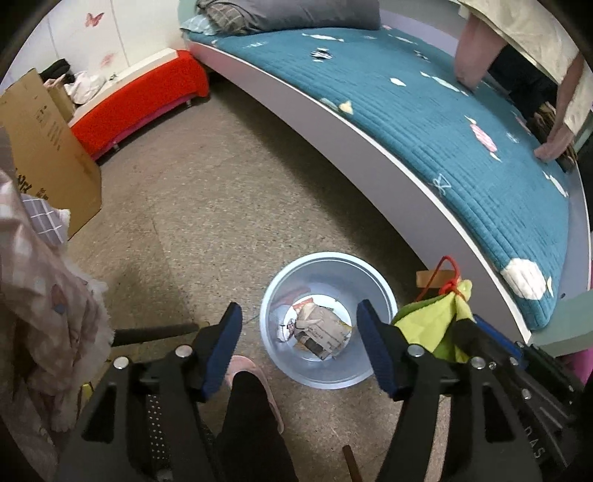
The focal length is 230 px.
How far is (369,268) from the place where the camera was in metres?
0.410

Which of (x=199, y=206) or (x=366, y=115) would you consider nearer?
(x=366, y=115)

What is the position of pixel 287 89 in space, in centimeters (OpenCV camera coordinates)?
(-2.9, -38.8, 46.3)

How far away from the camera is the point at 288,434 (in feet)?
1.608

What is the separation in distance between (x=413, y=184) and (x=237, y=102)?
1.149 meters

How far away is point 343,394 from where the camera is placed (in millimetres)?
544

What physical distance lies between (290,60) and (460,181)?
52.5cm

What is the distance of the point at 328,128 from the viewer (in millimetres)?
435

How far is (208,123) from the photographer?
983mm

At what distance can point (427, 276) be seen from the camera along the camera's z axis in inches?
6.39

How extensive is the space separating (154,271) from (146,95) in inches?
36.65

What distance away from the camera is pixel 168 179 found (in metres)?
0.834

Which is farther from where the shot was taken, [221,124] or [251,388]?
[221,124]

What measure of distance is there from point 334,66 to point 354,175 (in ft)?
1.054

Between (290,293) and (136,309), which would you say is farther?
(136,309)

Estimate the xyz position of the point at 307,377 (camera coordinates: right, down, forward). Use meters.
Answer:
(0.014, 0.221, 0.342)

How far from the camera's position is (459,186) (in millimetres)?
287

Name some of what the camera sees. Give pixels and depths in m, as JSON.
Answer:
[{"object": "bin", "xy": [328, 260], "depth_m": 0.429}]
